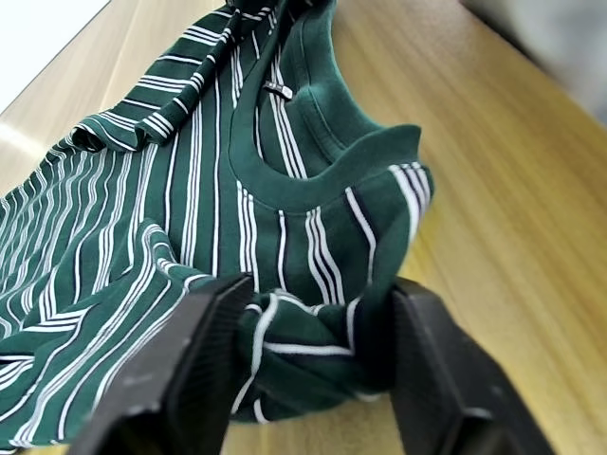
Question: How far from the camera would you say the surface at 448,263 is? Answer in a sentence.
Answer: Relative to the camera, the surface at 448,263 sits at a depth of 11.3 cm.

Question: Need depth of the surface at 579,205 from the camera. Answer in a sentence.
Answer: Looking through the camera, the surface at 579,205 is about 10.3 cm away.

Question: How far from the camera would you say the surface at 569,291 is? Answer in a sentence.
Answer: The z-distance from the camera to the surface at 569,291 is 9.5 cm.

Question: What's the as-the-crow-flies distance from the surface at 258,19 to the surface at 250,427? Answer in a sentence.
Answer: Going straight from the surface at 258,19 to the surface at 250,427 covers 28.9 cm.

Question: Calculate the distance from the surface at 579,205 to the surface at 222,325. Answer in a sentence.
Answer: The surface at 222,325 lies at a distance from the surface at 579,205 of about 12.8 cm.

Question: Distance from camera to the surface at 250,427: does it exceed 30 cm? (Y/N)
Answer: N

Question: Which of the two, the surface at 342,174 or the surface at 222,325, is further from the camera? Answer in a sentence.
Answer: Seen from the camera, of the surface at 342,174 and the surface at 222,325 the further one is the surface at 342,174.

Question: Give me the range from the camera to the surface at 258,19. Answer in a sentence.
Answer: The surface at 258,19 appears at a camera distance of 23.7 cm.

